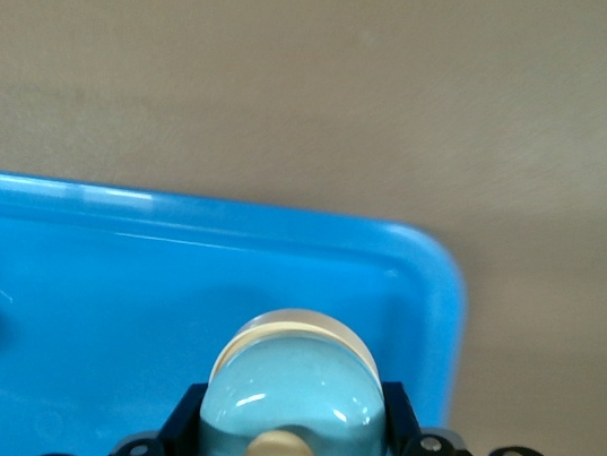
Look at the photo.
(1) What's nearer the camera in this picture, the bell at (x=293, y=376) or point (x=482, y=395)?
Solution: bell at (x=293, y=376)
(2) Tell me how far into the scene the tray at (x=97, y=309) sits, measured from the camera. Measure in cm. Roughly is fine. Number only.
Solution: 22
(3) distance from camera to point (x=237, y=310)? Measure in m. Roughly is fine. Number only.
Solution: 0.22
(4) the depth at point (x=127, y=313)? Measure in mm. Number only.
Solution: 222
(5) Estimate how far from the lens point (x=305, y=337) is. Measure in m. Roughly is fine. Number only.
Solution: 0.13
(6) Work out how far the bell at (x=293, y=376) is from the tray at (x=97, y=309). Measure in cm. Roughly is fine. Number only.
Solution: 14
